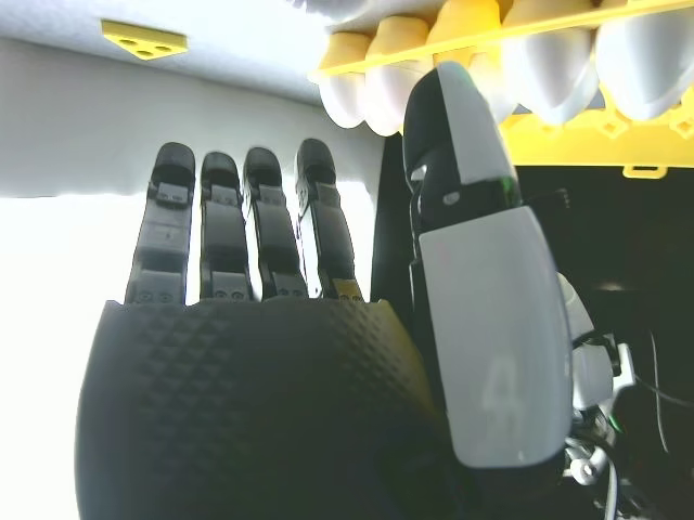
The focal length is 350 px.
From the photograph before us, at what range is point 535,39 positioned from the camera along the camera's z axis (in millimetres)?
153

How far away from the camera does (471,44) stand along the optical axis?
0.568 ft

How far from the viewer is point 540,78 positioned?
6.35 inches

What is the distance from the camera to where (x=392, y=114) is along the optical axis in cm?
23.2

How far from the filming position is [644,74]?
13.8 cm

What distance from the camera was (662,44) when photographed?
5.04 inches

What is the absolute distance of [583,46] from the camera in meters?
0.150
